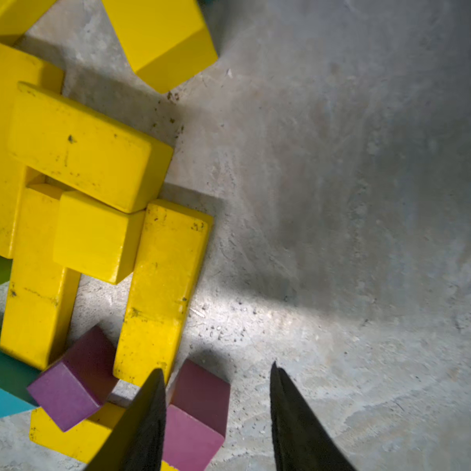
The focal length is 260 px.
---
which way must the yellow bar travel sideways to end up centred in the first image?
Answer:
Right
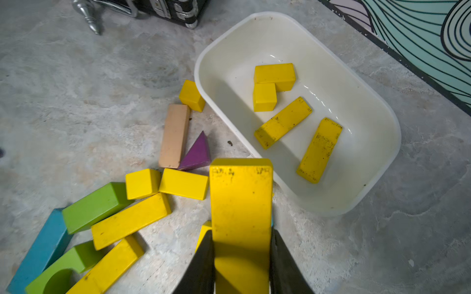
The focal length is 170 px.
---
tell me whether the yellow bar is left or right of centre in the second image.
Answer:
Right
